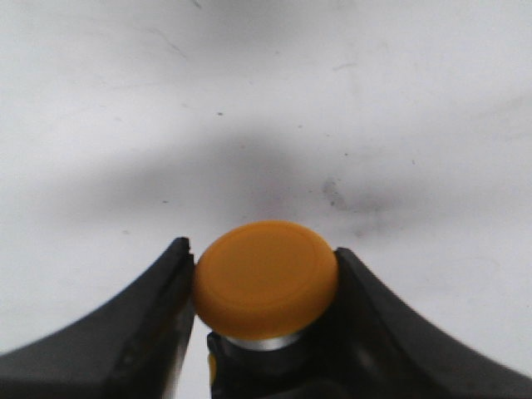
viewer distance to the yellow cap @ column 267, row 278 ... 10 cm
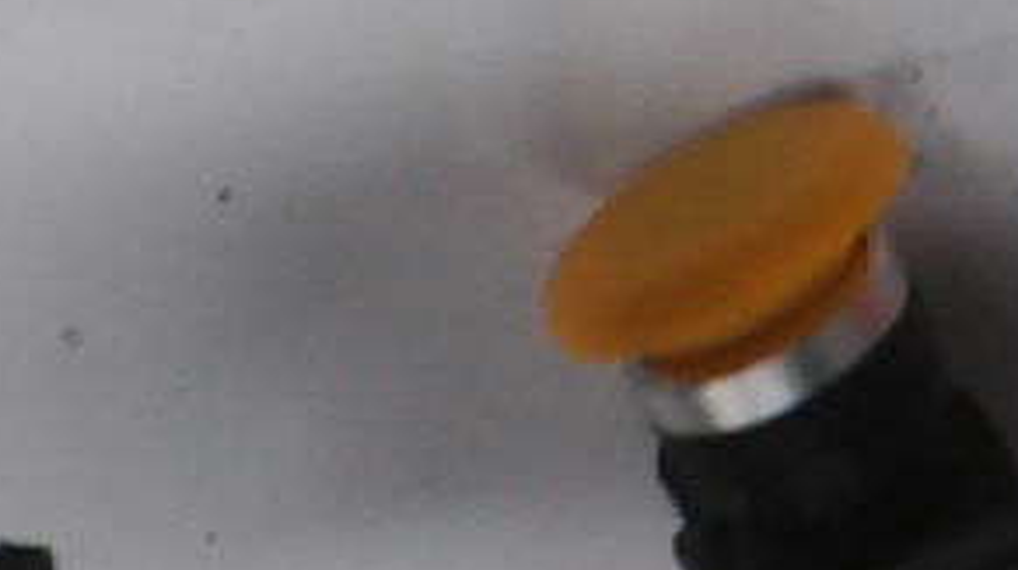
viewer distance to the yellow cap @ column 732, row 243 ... 16 cm
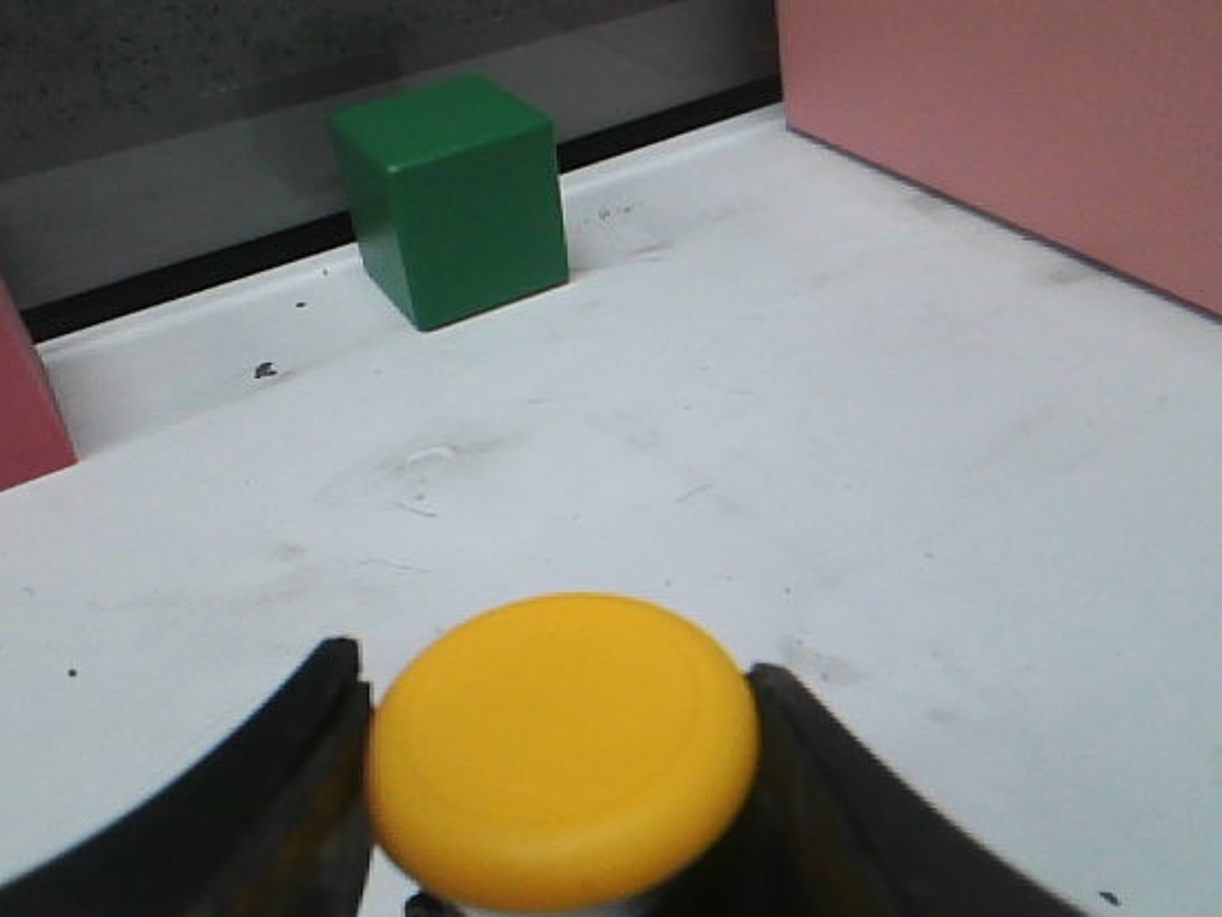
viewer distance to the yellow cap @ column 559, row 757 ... 10 cm
